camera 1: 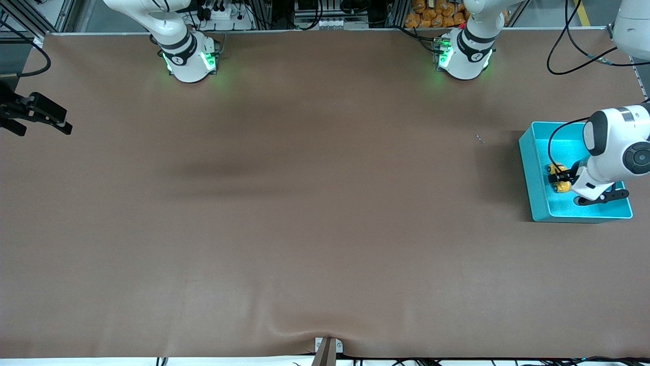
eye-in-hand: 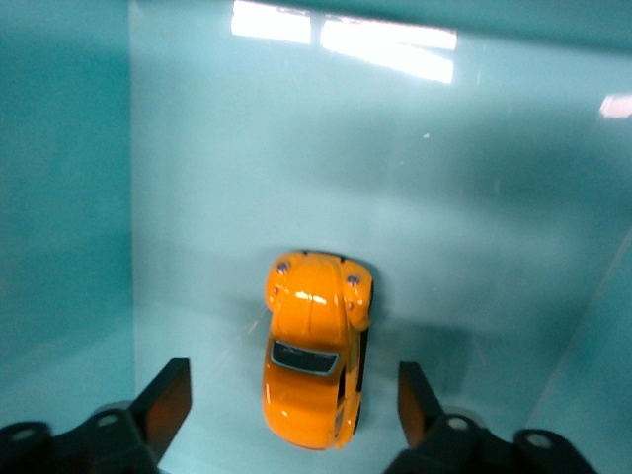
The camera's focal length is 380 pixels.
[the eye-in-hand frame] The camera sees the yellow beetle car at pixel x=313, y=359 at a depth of 16 centimetres.
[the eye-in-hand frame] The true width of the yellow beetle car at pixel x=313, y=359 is 4 centimetres.
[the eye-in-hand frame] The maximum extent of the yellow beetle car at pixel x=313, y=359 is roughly 8 centimetres.
